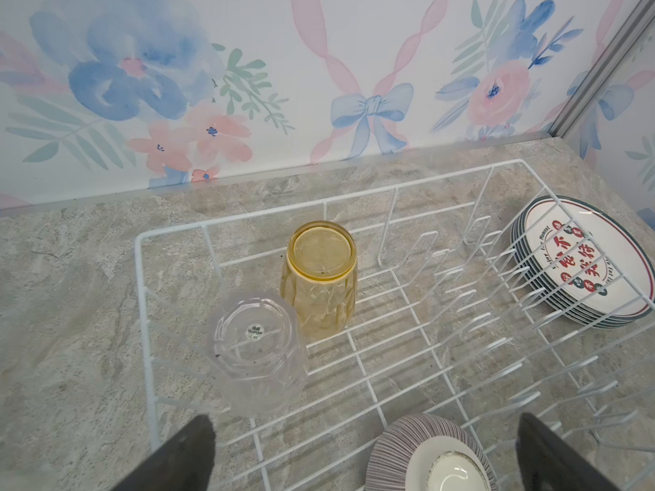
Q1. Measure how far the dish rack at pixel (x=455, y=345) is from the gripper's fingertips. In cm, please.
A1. 30.8 cm.

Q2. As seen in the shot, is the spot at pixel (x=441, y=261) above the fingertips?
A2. Yes.

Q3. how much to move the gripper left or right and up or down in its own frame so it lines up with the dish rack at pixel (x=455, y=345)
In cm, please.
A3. Right by 11.5 cm, down by 17.4 cm.

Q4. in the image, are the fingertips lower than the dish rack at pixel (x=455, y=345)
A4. Yes.

